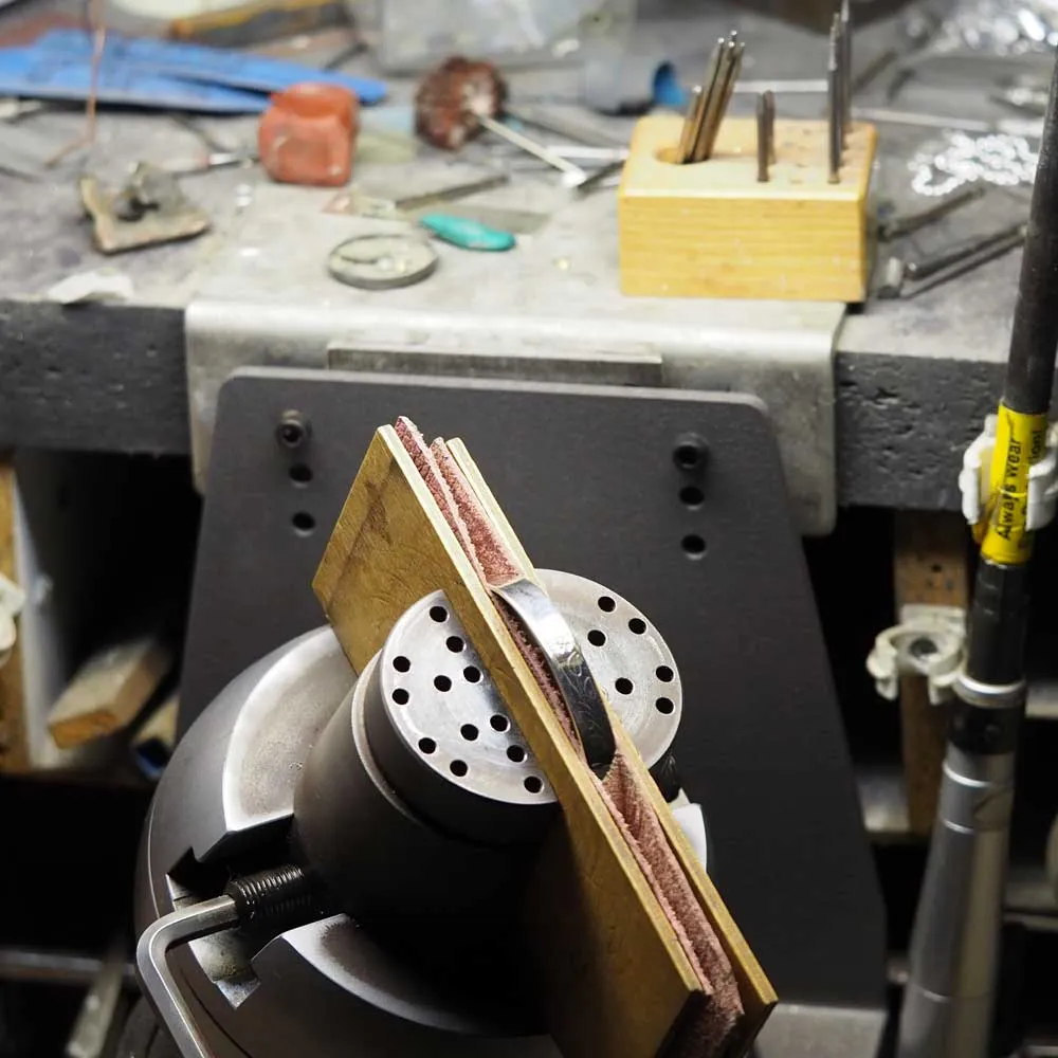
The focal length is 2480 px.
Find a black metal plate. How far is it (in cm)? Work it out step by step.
Pixel: (625, 544)
Edges: (250, 369), (879, 898)
Size in pixels = sqrt((879 - 250)^2 + (898 - 369)^2) = 822 px
Physical size ≈ 32.4 cm
Depth = focal length * physical size / size in pixels = 2480 * 32.4 / 822 = 97.8 cm
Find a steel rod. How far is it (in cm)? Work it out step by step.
Pixel: (833, 106)
Edges: (833, 182), (835, 15)
Size in pixels = sqrt((835 - 833)^2 + (182 - 15)^2) = 167 px
Physical size ≈ 6.6 cm
Depth = focal length * physical size / size in pixels = 2480 * 6.6 / 167 = 98.0 cm
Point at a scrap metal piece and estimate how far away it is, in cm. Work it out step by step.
Pixel: (141, 211)
Edges: (85, 208), (207, 215)
Size in pixels = sqrt((207 - 85)^2 + (215 - 208)^2) = 122 px
Physical size ≈ 5.3 cm
Depth = focal length * physical size / size in pixels = 2480 * 5.3 / 122 = 107.7 cm
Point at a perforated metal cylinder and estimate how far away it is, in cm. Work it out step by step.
Pixel: (460, 754)
Edges: (311, 859), (648, 621)
Size in pixels = sqrt((648 - 311)^2 + (859 - 621)^2) = 413 px
Physical size ≈ 12.7 cm
Depth = focal length * physical size / size in pixels = 2480 * 12.7 / 413 = 76.3 cm
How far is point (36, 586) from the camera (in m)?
1.077
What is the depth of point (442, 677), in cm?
75.6
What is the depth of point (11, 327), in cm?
100.8
